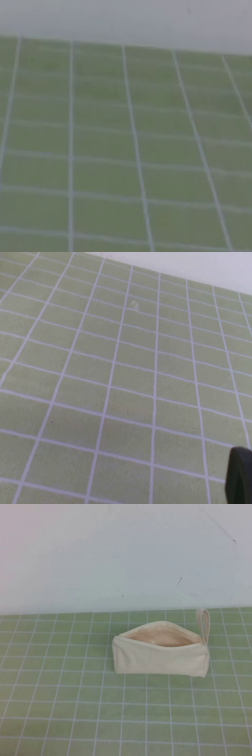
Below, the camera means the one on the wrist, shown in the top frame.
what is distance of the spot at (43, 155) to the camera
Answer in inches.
16.6in
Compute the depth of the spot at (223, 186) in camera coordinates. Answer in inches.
16.8in
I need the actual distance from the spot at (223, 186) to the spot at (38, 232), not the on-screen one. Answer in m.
0.142m
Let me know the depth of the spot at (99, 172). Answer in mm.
416mm
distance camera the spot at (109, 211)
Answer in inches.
15.0in
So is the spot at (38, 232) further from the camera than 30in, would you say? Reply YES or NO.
NO
